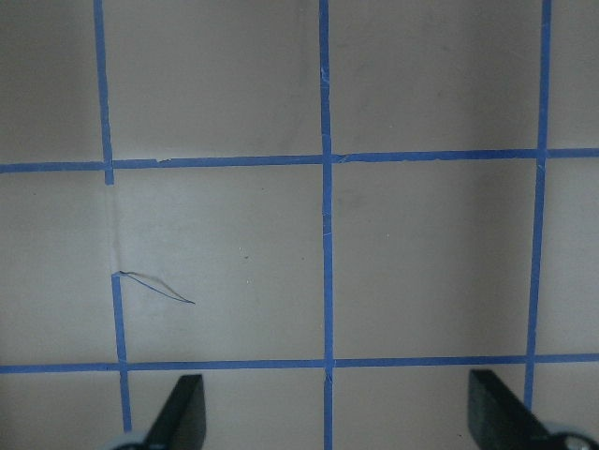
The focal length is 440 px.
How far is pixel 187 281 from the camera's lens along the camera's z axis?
0.507 m

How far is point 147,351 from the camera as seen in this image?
0.519 metres

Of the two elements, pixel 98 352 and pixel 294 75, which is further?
pixel 98 352

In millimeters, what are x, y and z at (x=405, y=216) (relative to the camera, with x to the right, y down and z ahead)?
(118, -10, 494)

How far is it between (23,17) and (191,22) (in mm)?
184

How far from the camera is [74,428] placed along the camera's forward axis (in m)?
0.534

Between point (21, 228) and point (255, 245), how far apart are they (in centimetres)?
27.1

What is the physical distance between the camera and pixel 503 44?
1.536ft

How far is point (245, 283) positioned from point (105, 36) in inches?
12.31

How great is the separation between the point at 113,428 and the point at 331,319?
0.302 metres

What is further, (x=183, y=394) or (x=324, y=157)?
(x=324, y=157)

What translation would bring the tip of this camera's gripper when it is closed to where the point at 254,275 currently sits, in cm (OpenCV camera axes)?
(-6.7, 0.0, 34.5)

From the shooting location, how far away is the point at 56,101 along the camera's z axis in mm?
482

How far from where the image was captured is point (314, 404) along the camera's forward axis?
1.724 feet

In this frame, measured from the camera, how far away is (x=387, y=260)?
501 millimetres

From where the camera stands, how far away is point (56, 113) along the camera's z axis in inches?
19.03

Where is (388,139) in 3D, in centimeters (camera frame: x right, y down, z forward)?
(9.7, -9.5, 48.3)

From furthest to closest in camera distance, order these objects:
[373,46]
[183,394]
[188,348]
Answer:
[188,348]
[373,46]
[183,394]

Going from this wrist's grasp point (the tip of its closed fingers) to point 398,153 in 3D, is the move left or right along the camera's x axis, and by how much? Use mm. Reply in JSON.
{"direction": "right", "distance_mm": 96}

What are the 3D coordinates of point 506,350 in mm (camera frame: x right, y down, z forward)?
(243, 148, 514)

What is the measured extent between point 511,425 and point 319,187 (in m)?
0.390

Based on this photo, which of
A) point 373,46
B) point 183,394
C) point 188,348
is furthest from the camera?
point 188,348

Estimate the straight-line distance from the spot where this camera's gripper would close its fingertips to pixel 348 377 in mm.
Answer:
384

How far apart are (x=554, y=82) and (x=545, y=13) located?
7.3 centimetres

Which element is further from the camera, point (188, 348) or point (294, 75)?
point (188, 348)

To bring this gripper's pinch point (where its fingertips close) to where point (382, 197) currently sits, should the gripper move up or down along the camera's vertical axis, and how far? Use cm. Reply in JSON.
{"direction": "up", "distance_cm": 8.9}

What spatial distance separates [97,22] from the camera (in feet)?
1.542
